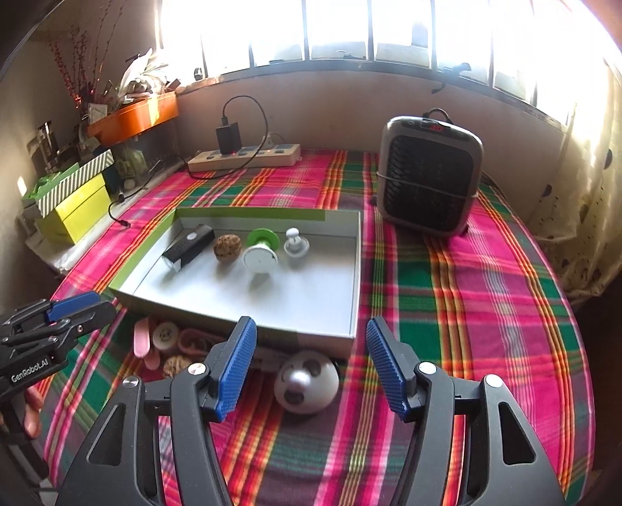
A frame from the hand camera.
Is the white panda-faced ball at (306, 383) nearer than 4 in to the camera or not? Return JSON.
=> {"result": false}
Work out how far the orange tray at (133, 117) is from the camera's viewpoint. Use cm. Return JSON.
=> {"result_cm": 35.4}
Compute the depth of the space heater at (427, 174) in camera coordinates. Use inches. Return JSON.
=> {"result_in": 8.5}
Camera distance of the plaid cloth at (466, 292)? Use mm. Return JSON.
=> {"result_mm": 199}
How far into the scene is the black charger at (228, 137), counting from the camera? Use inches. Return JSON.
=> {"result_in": 17.2}
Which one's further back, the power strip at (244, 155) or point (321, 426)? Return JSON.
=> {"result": "power strip at (244, 155)"}
